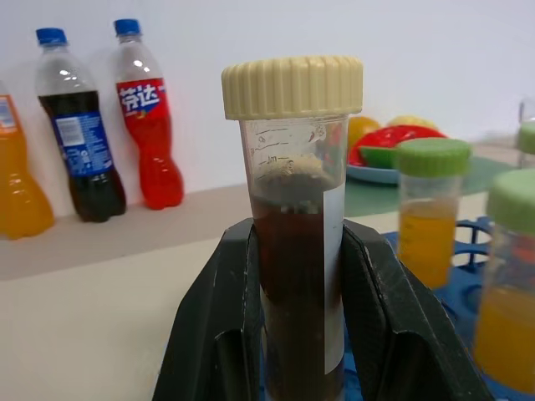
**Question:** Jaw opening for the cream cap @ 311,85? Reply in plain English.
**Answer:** 1.2 cm or so.

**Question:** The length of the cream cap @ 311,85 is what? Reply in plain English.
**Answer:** My estimate is 3.2 cm.

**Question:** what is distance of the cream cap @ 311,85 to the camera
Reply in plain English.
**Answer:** I'd estimate 6.7 cm.

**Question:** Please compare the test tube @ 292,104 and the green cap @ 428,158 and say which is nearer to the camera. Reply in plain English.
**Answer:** The test tube, it seems.

